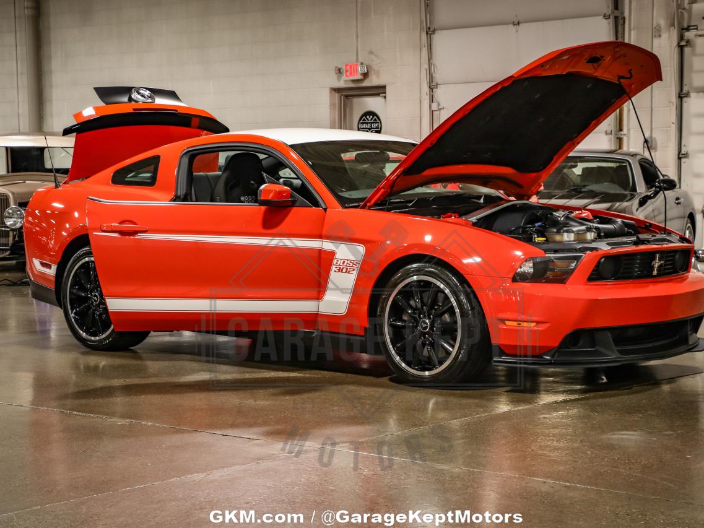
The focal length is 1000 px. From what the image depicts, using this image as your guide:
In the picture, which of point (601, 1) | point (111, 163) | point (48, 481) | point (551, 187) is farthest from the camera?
point (601, 1)

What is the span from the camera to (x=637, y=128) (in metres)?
14.5

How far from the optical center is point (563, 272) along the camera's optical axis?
5.14 m

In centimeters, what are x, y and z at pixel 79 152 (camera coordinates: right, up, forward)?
(-203, 83, 750)

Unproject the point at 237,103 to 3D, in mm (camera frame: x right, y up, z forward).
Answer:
(-2085, 2920, 18237)

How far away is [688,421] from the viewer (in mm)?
4672

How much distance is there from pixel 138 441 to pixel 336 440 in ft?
2.89

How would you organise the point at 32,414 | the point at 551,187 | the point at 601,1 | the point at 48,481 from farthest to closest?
the point at 601,1 → the point at 551,187 → the point at 32,414 → the point at 48,481

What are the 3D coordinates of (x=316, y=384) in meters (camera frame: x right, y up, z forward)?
(-0.20, -0.69, 5.68)

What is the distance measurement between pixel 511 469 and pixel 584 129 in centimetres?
320

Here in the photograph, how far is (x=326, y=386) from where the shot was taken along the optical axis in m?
5.62

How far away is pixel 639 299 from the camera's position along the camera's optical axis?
5204 mm

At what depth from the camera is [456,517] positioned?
10.9ft

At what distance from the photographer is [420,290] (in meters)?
5.45

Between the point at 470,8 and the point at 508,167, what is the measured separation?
1009cm

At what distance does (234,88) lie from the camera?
1824 cm

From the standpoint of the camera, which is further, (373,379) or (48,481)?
(373,379)

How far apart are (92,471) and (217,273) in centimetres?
225

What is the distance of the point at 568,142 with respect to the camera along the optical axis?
6483mm

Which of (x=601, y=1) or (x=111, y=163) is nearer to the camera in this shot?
(x=111, y=163)

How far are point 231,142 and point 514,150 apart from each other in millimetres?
1780

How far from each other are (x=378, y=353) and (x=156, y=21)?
1469 centimetres
